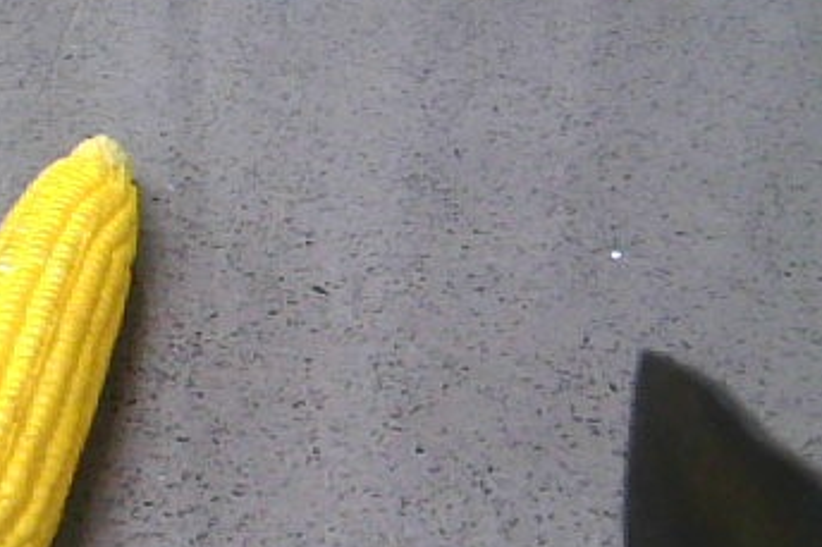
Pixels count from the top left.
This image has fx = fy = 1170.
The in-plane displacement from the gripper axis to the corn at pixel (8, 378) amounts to 7.5 cm left and 8.8 cm down.
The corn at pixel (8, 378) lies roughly 20.5 cm from the fingertips.
